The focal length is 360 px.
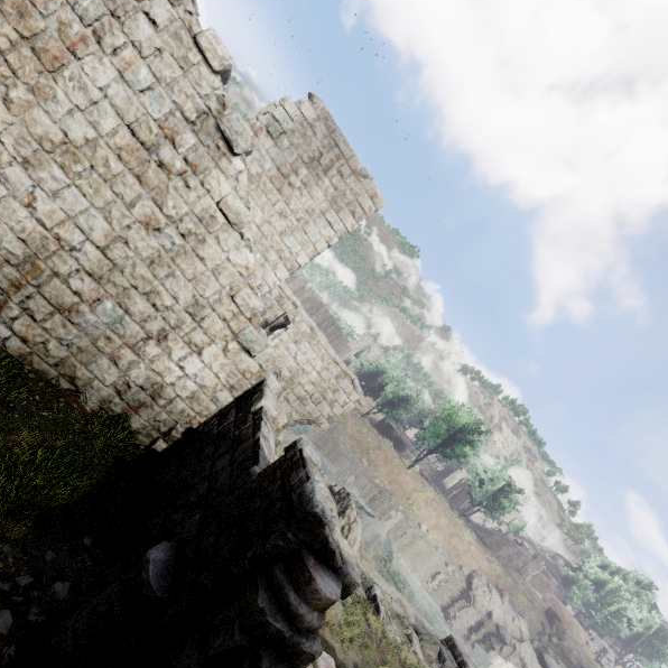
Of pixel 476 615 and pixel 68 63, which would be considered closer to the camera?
pixel 68 63

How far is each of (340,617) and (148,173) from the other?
12075mm

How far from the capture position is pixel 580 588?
234 ft

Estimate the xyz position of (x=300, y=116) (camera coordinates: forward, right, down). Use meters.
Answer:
(11.86, -1.10, -7.11)

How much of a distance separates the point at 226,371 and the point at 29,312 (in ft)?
13.0

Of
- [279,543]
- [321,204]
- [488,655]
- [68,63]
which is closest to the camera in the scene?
[279,543]

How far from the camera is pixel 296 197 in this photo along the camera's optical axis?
1223cm

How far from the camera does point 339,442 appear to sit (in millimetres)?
40401

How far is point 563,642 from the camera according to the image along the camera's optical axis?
4067 cm

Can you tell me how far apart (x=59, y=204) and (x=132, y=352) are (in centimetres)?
309

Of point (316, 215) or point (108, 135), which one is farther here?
point (316, 215)

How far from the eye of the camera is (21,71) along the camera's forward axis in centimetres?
606

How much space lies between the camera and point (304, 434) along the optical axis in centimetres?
3463

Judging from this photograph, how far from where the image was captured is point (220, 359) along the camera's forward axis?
826 centimetres

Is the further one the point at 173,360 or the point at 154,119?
the point at 173,360

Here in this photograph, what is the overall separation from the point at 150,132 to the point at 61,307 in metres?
3.84

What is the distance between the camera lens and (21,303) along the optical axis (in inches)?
273

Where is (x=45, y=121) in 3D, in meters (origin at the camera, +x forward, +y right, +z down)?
(6.31, -5.07, -3.72)

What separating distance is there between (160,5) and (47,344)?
21.8 ft

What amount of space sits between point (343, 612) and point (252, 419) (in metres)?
7.04

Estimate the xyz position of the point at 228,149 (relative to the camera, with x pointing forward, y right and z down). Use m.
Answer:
(7.14, -2.10, -3.64)

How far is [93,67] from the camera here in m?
6.29

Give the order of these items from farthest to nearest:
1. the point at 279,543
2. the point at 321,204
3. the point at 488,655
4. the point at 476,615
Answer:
the point at 476,615, the point at 488,655, the point at 321,204, the point at 279,543
